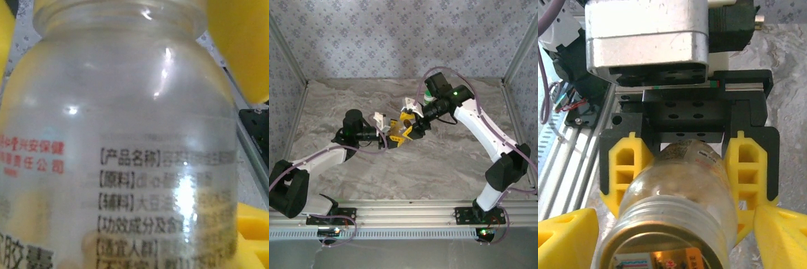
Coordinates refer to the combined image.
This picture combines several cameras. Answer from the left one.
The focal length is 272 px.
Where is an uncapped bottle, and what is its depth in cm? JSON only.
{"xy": [117, 145], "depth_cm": 4.0}
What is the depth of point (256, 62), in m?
0.065
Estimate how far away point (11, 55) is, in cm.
74.2
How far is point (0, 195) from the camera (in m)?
0.049
